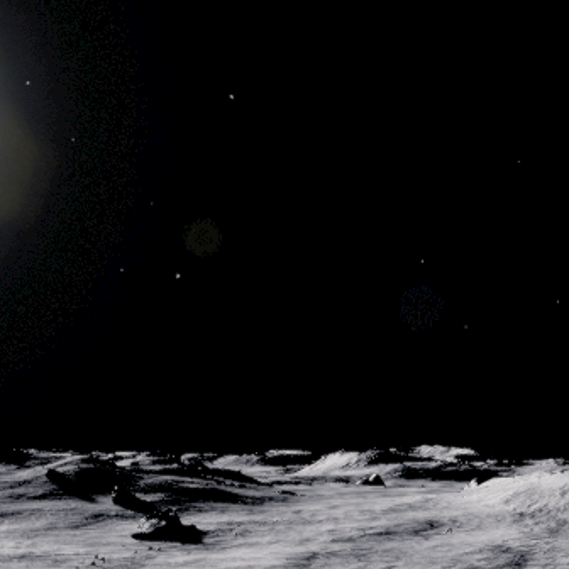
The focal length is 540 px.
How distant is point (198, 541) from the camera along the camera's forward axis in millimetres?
61832

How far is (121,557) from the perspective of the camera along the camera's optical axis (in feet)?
163

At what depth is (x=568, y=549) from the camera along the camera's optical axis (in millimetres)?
50958

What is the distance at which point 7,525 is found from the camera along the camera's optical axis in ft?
238

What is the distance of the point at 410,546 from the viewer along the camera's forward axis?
182 feet

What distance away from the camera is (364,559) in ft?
159

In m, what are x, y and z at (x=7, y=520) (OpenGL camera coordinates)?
(-38.21, -32.91, -77.13)

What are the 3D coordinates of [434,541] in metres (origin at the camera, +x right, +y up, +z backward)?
(16.29, -27.75, -58.83)

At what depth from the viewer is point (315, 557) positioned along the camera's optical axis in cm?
4950

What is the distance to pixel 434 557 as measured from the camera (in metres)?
48.6

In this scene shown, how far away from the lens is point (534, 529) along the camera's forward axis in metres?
64.6
